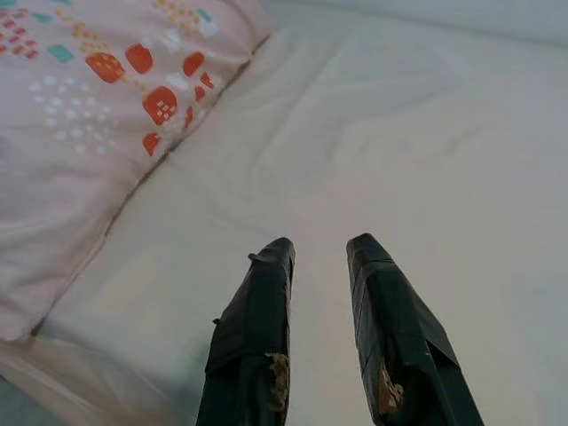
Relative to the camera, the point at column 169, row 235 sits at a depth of 30.9 cm.
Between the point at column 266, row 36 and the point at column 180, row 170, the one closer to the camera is the point at column 180, row 170.
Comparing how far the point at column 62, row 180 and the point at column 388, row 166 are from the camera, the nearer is the point at column 62, row 180.
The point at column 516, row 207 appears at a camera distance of 34.2 cm.
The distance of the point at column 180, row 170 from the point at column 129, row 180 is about 5.4 cm.
